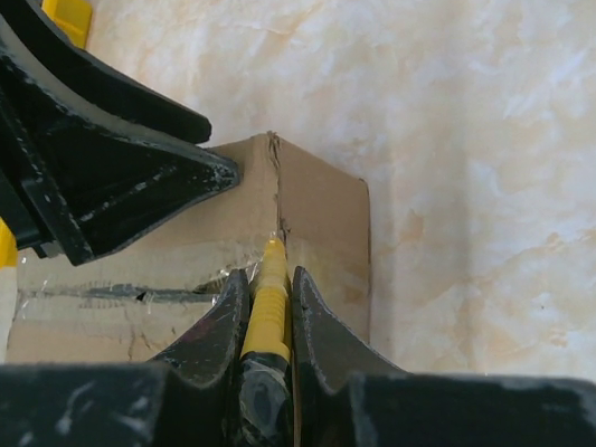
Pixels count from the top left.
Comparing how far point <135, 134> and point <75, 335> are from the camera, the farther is point <75, 335>.
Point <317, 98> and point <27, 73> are 22.9 cm apart.
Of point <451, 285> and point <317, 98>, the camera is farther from point <317, 98>.
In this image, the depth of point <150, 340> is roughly 25.4 cm.
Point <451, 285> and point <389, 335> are 5.0 cm apart.
